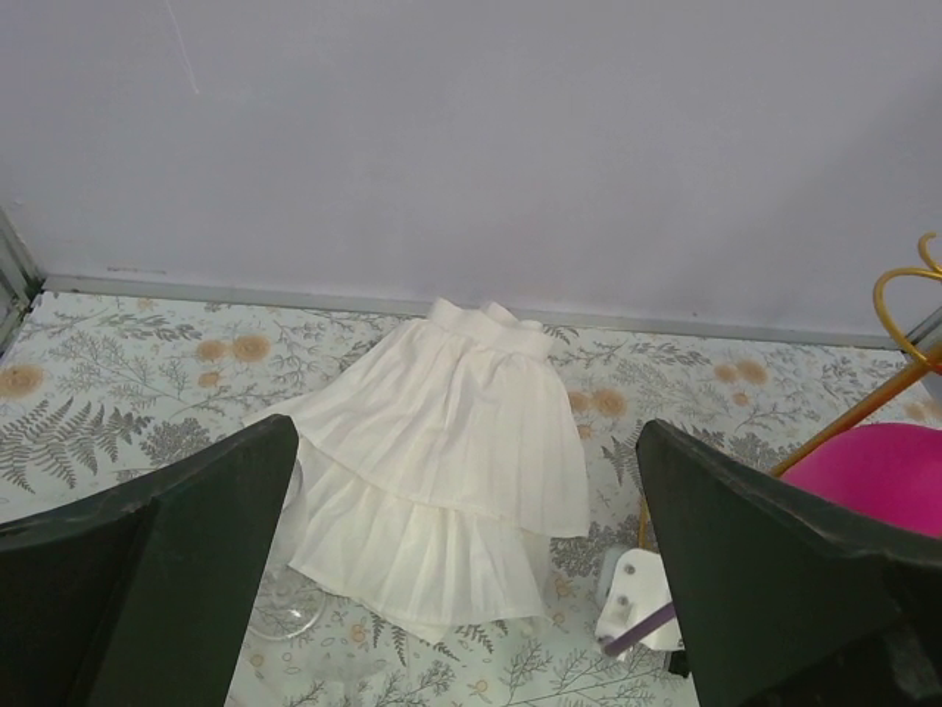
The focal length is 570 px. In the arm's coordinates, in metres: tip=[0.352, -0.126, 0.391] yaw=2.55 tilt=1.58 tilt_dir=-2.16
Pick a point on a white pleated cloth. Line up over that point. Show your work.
White pleated cloth: pixel (439, 455)
Spot straight below the gripper: (369, 704)
Error right in the picture ≈ 0.038 m
Error up in the picture ≈ 0.191 m
Picture right, in the arm's axes = (cos(yaw), sin(yaw)) = (cos(2.55), sin(2.55)) = (-0.830, 0.558)
Picture up, in the arm's axes = (-sin(yaw), cos(yaw)) = (-0.558, -0.830)
Move = error right × picture right + error up × picture up = 0.038 × (-0.830, 0.558) + 0.191 × (-0.558, -0.830) = (-0.138, -0.137) m
Target = tip + move = (0.352, -0.126) + (-0.138, -0.137) = (0.214, -0.263) m
Length of the move = √((-0.138)² + (-0.137)²) = 0.194 m
Lined up before moving (within 0.02 m)? 0.194 ≥ 0.02, so no
